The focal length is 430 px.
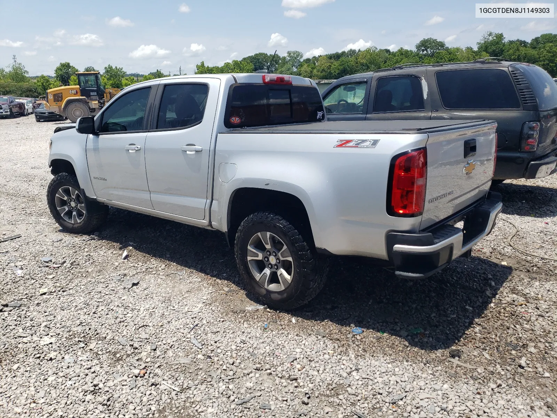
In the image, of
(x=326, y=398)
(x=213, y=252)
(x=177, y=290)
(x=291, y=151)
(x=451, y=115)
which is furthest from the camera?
(x=451, y=115)

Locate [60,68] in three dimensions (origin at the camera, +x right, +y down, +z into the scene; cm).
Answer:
(-3531, -2278, 6950)

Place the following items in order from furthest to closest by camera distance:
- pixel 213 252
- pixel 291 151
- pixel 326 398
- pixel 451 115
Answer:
pixel 451 115
pixel 213 252
pixel 291 151
pixel 326 398

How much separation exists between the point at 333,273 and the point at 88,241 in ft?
10.7

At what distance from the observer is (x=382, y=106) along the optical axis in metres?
7.25

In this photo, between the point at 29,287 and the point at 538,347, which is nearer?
the point at 538,347

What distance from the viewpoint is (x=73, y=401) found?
8.95ft

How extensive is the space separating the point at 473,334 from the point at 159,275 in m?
3.07

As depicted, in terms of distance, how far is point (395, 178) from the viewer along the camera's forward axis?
111 inches

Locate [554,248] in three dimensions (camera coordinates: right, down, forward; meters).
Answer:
(3.14, 0.45, 4.88)

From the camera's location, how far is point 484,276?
4.27 meters

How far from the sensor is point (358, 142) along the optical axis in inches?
117

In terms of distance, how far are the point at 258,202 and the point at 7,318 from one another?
2.41 metres

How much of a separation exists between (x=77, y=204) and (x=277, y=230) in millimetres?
3542

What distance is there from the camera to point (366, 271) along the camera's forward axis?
175 inches

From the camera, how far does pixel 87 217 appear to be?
563 cm

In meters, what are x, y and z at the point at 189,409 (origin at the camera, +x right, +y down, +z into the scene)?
(-0.55, 1.24, 2.65)

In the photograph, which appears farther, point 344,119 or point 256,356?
point 344,119

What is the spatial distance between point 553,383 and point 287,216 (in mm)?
2149

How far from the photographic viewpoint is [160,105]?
179 inches

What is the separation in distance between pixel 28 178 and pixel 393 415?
32.3ft

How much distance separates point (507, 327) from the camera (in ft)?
11.2

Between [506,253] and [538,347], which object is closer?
[538,347]
